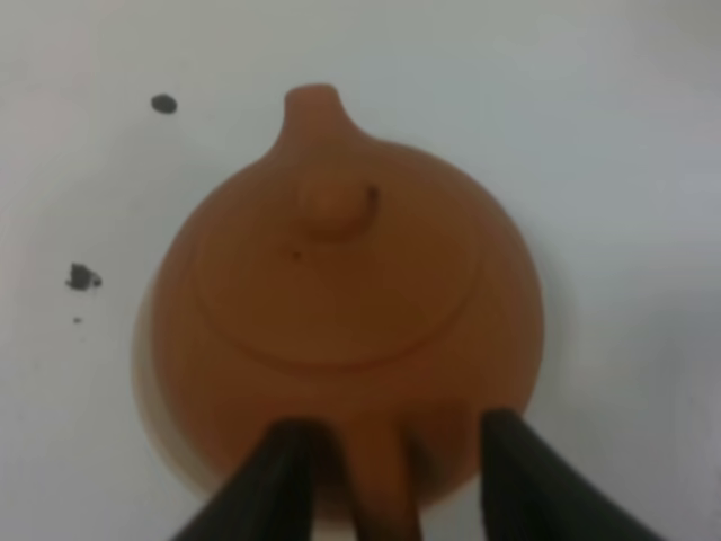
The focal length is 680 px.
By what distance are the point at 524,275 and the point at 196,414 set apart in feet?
0.331

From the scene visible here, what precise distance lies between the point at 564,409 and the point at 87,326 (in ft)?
0.457

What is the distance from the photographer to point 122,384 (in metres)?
0.193

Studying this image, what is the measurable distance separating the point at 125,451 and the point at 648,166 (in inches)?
7.48

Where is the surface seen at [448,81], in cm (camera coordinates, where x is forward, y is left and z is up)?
(25.7, -3.2, 7.1)

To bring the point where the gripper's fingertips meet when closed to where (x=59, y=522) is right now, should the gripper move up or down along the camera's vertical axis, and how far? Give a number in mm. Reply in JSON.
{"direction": "down", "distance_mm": 34}

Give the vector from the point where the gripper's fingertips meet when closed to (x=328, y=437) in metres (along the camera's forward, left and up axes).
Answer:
(0.032, 0.010, -0.007)

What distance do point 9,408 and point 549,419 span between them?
0.149m

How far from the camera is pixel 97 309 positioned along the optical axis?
20.6cm

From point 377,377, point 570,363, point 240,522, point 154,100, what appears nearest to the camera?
point 240,522

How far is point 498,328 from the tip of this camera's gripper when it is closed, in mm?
75

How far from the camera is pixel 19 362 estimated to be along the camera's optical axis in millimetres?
197

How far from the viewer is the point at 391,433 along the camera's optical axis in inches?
6.14

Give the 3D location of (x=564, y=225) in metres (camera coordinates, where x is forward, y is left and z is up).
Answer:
(0.225, -0.066, 0.015)

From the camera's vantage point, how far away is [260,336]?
16.4 cm

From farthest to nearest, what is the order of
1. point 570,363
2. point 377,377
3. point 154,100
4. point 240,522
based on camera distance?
point 154,100 > point 570,363 > point 377,377 > point 240,522

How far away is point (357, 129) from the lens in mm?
237

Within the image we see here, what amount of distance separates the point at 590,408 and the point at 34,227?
178 millimetres

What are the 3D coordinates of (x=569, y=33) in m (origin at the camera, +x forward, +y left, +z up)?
(0.271, -0.080, 0.093)

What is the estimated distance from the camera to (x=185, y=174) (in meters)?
0.232

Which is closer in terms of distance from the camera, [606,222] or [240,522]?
[240,522]

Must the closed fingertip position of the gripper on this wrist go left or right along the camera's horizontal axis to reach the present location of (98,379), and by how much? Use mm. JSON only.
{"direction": "left", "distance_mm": 77}

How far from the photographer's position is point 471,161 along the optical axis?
23.8 cm

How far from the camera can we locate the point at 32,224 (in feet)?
0.722

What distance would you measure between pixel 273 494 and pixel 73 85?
208mm

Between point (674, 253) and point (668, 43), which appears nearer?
point (674, 253)

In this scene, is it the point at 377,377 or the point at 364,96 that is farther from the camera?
the point at 364,96
